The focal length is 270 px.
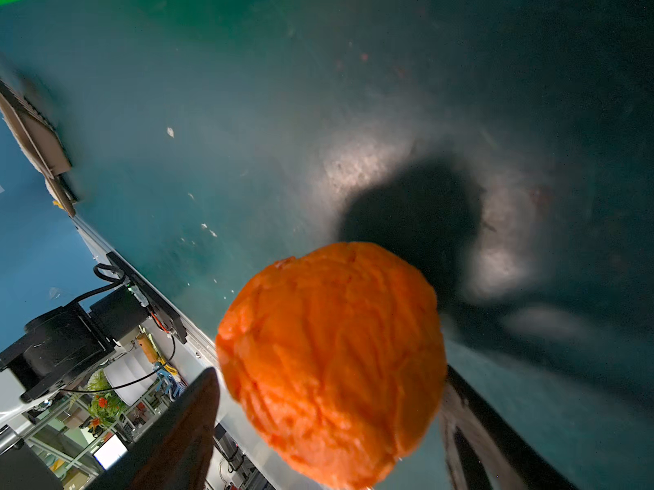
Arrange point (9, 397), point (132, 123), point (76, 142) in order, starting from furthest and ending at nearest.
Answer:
1. point (9, 397)
2. point (76, 142)
3. point (132, 123)

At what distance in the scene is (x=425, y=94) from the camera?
0.070m

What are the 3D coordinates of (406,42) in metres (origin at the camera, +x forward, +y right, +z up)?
(0.066, 0.020, 0.047)

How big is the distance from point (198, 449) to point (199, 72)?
13.2 centimetres

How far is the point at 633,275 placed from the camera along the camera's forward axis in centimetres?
6.5

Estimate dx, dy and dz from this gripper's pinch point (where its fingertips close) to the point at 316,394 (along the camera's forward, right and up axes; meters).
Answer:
(-0.028, -0.001, 0.012)

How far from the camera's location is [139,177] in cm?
21.4

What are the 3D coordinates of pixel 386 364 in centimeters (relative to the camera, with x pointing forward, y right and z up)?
(7.2, 1.5, -2.8)

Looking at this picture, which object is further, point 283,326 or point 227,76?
point 227,76

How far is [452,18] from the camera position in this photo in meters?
0.059

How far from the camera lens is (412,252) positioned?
0.097 m

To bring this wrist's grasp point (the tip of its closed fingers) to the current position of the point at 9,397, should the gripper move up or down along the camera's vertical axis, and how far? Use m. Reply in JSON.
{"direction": "down", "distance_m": 0.115}

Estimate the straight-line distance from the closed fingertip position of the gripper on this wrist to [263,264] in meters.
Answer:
0.084

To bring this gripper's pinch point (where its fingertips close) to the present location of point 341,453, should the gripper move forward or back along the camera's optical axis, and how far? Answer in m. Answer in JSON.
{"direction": "back", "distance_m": 0.029}

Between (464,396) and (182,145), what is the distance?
0.168 m

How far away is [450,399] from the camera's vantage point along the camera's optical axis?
8.8cm

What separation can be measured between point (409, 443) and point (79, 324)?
0.469 metres

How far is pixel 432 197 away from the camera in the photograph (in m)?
0.083

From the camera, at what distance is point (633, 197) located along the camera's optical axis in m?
0.058

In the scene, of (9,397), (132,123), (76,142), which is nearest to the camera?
(132,123)

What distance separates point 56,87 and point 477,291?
1.161 ft

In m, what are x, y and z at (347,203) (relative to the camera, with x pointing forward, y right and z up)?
(0.103, 0.007, 0.015)

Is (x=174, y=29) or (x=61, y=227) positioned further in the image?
(x=61, y=227)

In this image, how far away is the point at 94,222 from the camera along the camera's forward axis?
437 millimetres

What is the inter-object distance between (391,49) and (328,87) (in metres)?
0.022

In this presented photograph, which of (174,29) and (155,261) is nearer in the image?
(174,29)

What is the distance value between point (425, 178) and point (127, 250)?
433 mm
